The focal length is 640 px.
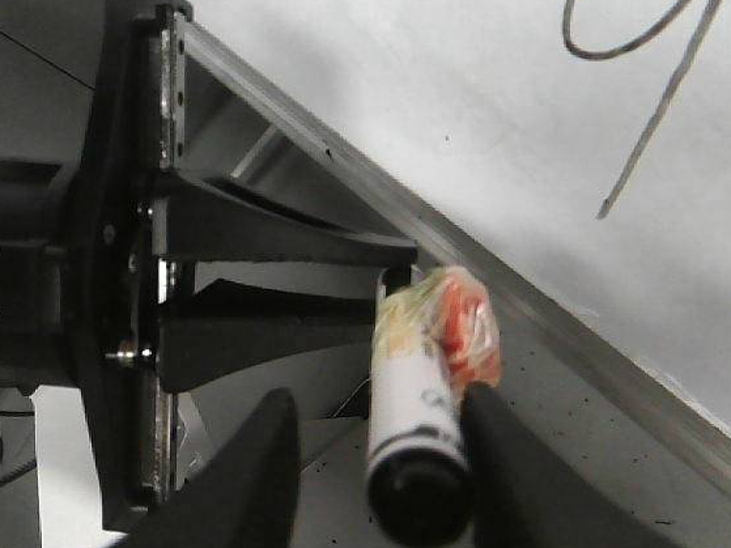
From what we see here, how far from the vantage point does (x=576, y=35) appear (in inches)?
7.55

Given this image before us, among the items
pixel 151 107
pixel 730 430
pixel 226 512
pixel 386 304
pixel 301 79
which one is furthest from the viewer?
pixel 301 79

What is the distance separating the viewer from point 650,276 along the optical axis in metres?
0.214

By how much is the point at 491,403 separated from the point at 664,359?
0.459ft

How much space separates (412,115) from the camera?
253mm

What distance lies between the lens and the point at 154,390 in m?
0.201

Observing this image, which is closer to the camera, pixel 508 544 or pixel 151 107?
pixel 508 544

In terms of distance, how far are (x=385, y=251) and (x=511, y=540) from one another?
116mm

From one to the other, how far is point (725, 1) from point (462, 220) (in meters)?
0.123

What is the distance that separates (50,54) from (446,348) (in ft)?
3.622

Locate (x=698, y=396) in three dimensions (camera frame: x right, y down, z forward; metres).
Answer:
(0.115, 0.042, 0.223)

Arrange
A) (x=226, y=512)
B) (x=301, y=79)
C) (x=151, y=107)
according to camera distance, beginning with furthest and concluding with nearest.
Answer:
(x=301, y=79), (x=151, y=107), (x=226, y=512)

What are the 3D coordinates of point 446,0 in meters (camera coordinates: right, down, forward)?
(0.028, -0.093, 0.216)

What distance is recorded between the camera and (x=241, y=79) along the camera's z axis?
1.065 feet

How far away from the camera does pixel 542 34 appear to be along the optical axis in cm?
19.9

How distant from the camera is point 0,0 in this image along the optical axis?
917 mm

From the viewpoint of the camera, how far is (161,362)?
194 millimetres

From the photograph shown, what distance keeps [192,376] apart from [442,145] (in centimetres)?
12.8

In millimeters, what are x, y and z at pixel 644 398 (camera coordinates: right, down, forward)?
(102, 45, 236)

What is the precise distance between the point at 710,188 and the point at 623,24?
0.177 ft

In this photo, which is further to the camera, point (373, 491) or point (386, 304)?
point (386, 304)

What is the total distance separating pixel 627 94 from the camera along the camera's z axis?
0.622 feet
